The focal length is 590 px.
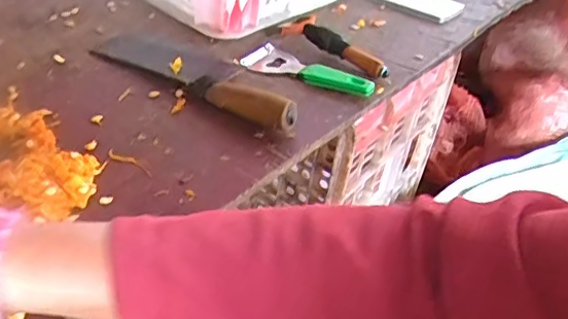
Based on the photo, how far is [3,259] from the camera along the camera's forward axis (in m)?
0.232

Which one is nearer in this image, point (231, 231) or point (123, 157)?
point (231, 231)

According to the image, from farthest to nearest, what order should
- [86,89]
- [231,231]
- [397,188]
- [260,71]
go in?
[397,188]
[260,71]
[86,89]
[231,231]

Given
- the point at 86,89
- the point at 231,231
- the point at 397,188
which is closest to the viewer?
the point at 231,231

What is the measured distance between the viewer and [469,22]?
0.788 meters

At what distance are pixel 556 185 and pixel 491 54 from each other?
278mm

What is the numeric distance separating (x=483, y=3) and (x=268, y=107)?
17.21 inches

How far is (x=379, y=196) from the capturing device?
88.6 cm

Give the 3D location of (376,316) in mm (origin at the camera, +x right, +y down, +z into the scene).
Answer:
(41, 69, 260)

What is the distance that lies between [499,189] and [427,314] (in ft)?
2.806

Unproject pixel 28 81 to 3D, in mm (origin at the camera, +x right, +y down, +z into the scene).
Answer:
(-249, -76, 575)

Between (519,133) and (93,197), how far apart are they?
3.022ft

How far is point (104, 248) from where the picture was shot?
0.253m

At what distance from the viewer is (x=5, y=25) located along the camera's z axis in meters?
0.658

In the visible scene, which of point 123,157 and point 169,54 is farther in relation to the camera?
point 169,54

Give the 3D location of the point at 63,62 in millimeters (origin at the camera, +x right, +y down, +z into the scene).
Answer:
(-232, -102, 620)

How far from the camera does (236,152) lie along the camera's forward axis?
515 millimetres

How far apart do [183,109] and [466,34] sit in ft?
1.361

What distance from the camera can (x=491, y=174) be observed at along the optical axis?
1.038 metres

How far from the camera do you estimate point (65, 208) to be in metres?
0.431

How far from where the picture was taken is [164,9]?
714mm

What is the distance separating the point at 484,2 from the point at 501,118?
42.0 centimetres

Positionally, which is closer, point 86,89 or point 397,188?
point 86,89
